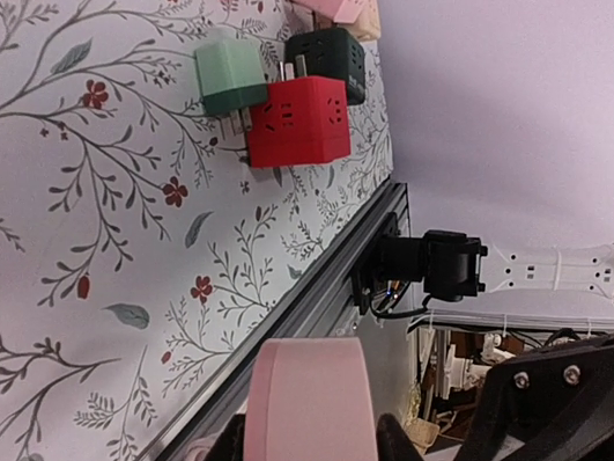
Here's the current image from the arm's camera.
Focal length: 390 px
Query: Which one is closer up, pixel <69, 49> or pixel <523, 380>?
Result: The closer one is pixel <523, 380>.
Query: how far away is pixel <596, 371> from pixel <370, 133>
Result: Approximately 18.7 in.
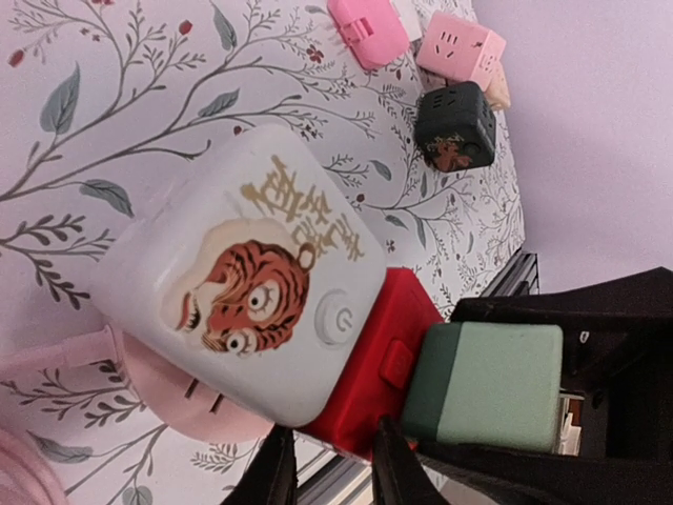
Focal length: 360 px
Query: Which one is closer up, pixel <217, 491> or pixel <32, 378>?
Result: The closer one is pixel <32, 378>.
Query: how far away is pixel <35, 138> from pixel <464, 392>
Result: Approximately 6.7 in.
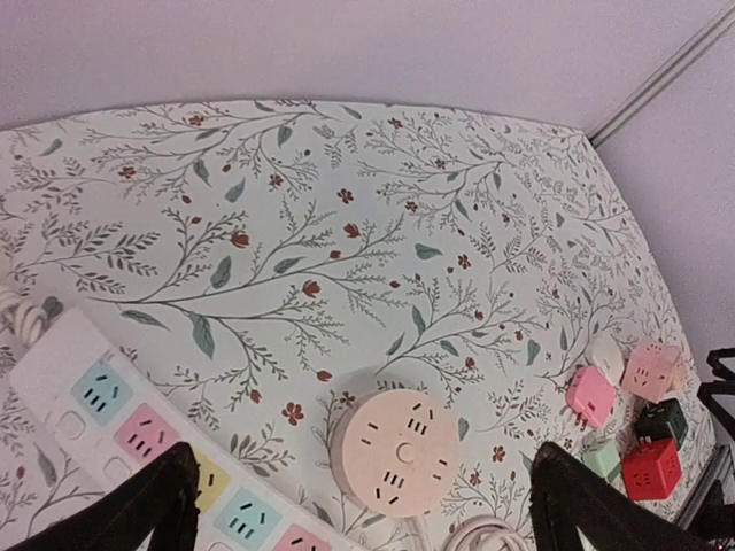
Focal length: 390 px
Query: Which one is closer up, pixel <541, 154> or pixel <66, 66>?
Result: The closer one is pixel <66, 66>.
Query: how far away is pixel <66, 66> from pixel <246, 532>
Result: Approximately 16.2 in.
